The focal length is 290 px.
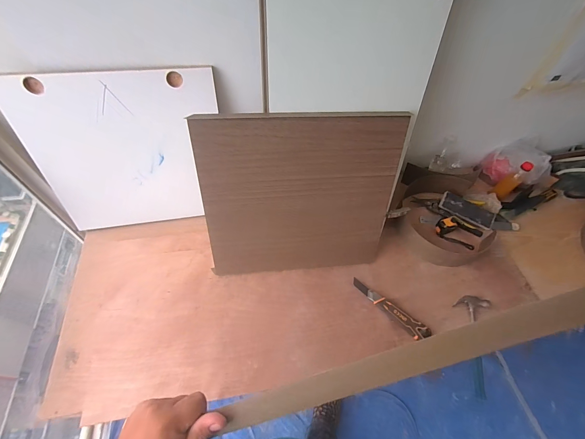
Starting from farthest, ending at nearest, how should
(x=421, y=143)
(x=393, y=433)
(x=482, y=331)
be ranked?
1. (x=393, y=433)
2. (x=421, y=143)
3. (x=482, y=331)

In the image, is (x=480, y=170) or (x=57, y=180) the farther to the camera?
(x=480, y=170)

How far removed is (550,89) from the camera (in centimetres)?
86.1

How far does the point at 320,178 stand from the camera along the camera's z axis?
685 millimetres

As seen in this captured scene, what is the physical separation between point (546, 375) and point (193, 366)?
1.514m

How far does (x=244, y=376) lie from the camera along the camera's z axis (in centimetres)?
68.1

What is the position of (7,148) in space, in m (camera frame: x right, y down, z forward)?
(-0.762, -0.189, 0.768)

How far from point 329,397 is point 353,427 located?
3.545 ft

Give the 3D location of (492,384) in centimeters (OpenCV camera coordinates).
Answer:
(86.8, 71.5, 124.9)

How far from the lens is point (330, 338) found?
0.733 metres

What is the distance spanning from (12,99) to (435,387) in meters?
1.642

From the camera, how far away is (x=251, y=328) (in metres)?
0.745

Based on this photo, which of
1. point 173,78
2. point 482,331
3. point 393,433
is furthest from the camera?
point 393,433

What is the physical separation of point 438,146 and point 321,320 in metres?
0.711

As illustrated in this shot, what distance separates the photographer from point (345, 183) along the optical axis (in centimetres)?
69.9

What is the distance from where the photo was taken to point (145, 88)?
0.654 m

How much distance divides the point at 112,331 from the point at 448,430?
1.274m

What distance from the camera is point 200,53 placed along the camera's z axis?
93.2cm

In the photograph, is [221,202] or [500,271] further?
[500,271]

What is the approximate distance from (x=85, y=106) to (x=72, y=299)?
0.476m

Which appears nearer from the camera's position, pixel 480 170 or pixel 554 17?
pixel 554 17

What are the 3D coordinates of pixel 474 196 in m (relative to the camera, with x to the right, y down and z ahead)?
(0.650, -0.083, 1.026)

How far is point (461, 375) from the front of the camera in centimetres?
124.5
